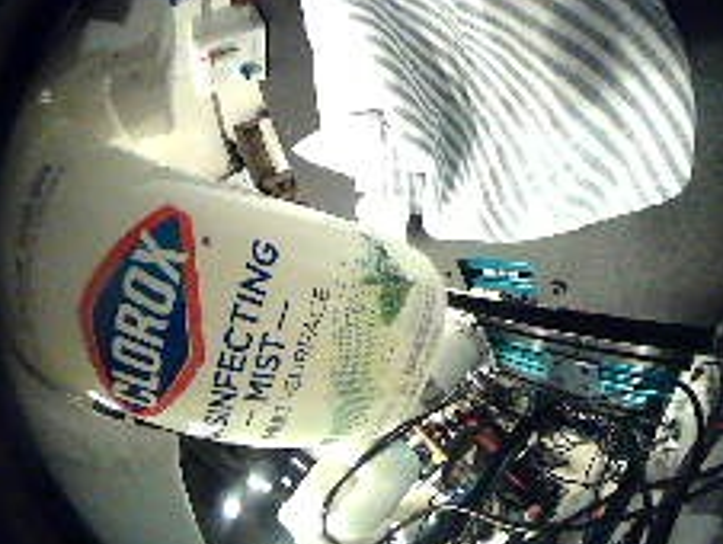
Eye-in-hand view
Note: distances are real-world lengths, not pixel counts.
distance between point 292,180 and point 270,84: 0.87 m
distance between point 478,452 and point 500,222: 2.63 m
distance between point 513,270 and point 446,465: 2.61 m
viewer distance to point 513,270: 0.20 m
